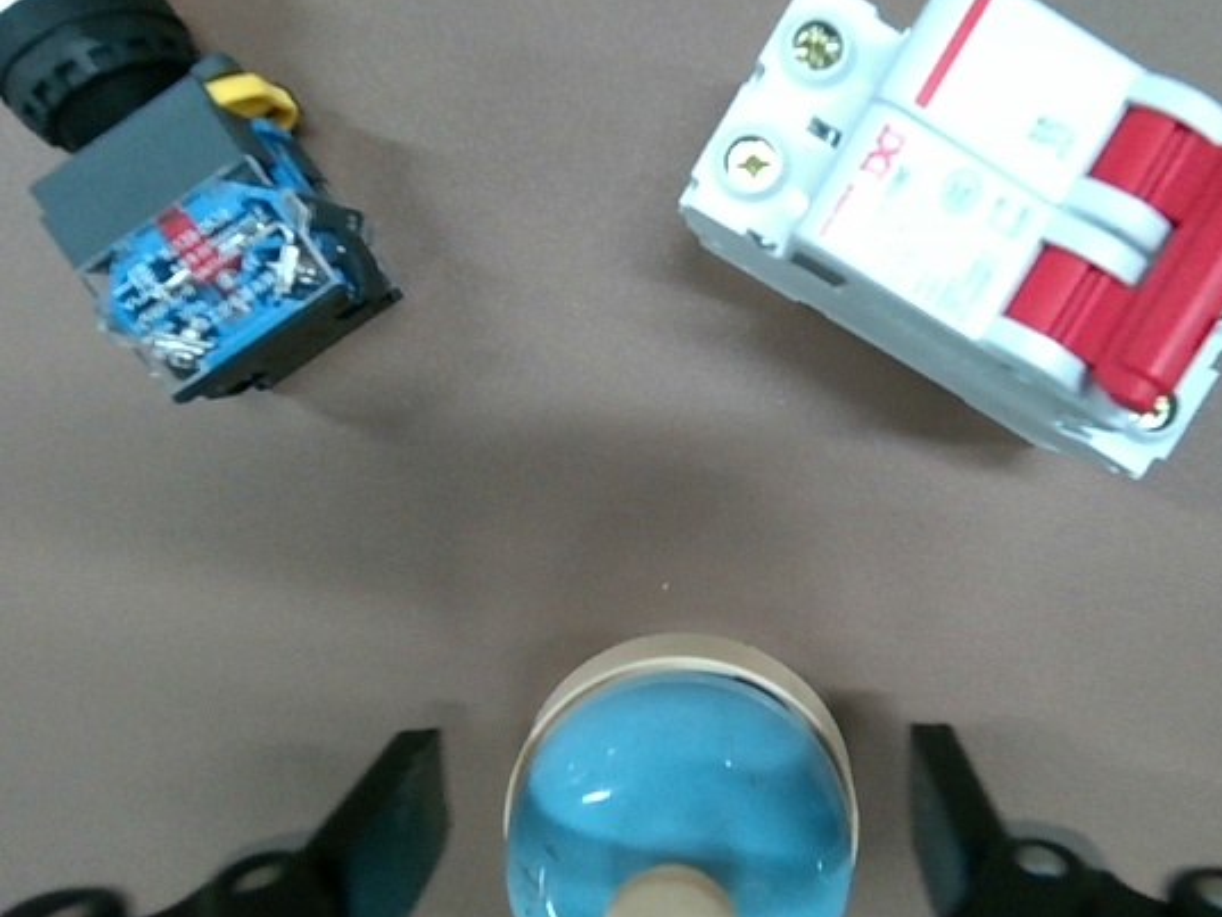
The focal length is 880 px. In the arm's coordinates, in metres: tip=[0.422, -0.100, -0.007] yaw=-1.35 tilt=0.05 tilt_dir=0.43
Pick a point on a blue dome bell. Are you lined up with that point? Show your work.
Blue dome bell: pixel (679, 820)
Spot straight below the gripper: (675, 751)
Gap right in the picture ≈ 0.002 m
Gap up in the picture ≈ 0.002 m
Picture right, in the arm's axes = (cos(yaw), sin(yaw)) = (cos(-1.35), sin(-1.35)) = (0.219, -0.976)
Picture up, in the arm's axes = (-sin(yaw), cos(yaw)) = (0.976, 0.219)
Move = gap right × picture right + gap up × picture up = 0.002 × (0.219, -0.976) + 0.002 × (0.976, 0.219) = (0.002, -0.002) m
Target = tip + move = (0.422, -0.100) + (0.002, -0.002) = (0.424, -0.102) m
Distance to move = √(0.002² + (-0.002)²) = 0.003 m
Lined up (within 0.02 m)? 0.003 < 0.02, so yes
